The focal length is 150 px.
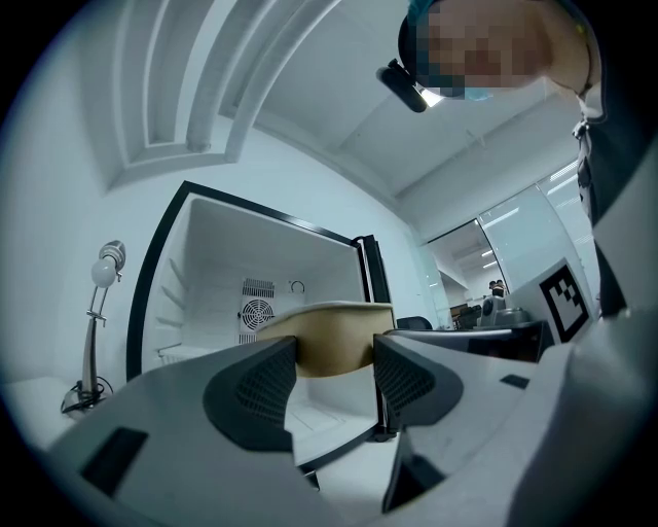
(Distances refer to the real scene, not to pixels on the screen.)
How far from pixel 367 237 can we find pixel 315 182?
2.959 ft

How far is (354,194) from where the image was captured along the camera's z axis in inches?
56.48

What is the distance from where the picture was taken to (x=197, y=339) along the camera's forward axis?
10.54 inches

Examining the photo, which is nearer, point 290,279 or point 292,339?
point 292,339

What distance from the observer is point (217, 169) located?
2.025ft

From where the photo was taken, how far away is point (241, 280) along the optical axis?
0.386 meters

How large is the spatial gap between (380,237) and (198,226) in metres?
1.392

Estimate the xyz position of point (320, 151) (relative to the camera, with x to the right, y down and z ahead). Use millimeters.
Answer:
(-133, -1296, 1590)

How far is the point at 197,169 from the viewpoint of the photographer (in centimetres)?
54.7

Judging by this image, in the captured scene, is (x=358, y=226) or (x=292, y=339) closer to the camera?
(x=292, y=339)

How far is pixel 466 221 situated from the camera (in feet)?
6.091

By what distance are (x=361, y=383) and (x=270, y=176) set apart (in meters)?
1.051

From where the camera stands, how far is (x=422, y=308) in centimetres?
143.2

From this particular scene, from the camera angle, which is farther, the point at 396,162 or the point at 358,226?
the point at 396,162

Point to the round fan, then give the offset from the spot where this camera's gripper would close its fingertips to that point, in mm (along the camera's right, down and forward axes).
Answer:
(257, 314), offset (-206, 86, 270)

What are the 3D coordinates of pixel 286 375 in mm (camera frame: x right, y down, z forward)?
(-27, 67, 78)

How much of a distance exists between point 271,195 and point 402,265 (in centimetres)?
133.6

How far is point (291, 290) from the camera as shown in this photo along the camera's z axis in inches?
18.56
